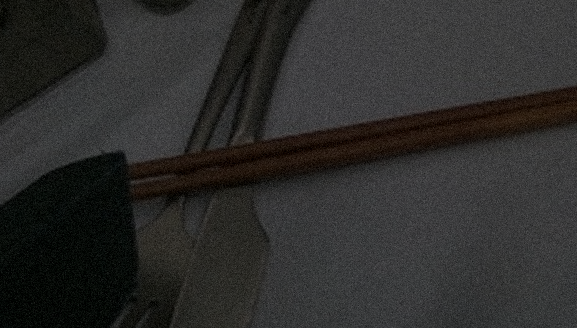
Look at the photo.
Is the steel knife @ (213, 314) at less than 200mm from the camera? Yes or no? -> Yes.
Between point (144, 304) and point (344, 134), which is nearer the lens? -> point (144, 304)
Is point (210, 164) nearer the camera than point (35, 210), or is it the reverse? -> point (35, 210)
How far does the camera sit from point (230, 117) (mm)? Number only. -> 194
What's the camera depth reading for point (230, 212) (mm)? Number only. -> 170
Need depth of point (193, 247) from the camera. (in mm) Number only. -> 164
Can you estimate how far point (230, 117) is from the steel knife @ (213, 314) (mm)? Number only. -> 72
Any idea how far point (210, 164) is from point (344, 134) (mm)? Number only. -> 45
